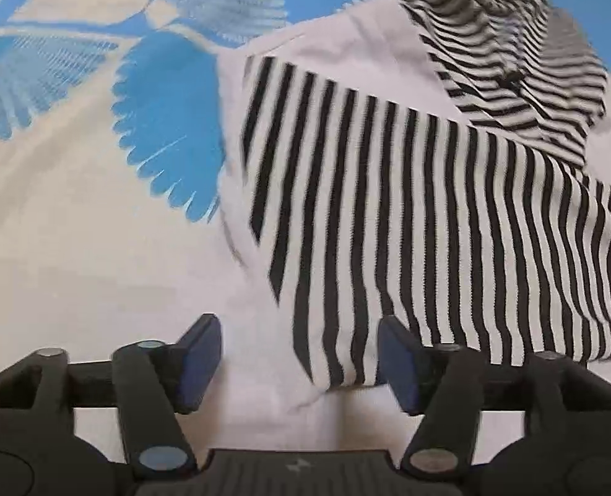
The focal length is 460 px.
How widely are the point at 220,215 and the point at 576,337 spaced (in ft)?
0.79

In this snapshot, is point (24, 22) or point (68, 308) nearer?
point (68, 308)

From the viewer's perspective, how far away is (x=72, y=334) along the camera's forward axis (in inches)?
8.59

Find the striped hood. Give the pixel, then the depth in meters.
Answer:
(494, 5), 0.418 meters

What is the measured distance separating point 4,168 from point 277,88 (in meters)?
0.19

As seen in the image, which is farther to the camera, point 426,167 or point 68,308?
point 426,167

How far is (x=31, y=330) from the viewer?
21.4 cm

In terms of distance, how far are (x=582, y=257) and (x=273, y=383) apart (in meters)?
0.23

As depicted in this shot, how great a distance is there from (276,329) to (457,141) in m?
0.19

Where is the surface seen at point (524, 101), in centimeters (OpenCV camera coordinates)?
(18.9, -12.3, 34.9)

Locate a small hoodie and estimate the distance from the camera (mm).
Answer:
(358,47), 344 mm

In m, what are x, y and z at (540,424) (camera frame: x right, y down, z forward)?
(0.040, 0.031, 0.068)

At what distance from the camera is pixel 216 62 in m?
0.32

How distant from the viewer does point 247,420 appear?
0.711 feet

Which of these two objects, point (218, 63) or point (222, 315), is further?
point (218, 63)

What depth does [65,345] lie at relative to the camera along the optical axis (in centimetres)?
21.5

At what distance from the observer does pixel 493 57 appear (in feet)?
1.23

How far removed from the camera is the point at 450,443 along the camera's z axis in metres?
0.07

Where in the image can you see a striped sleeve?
[427,208]

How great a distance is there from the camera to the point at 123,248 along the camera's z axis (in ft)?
0.81
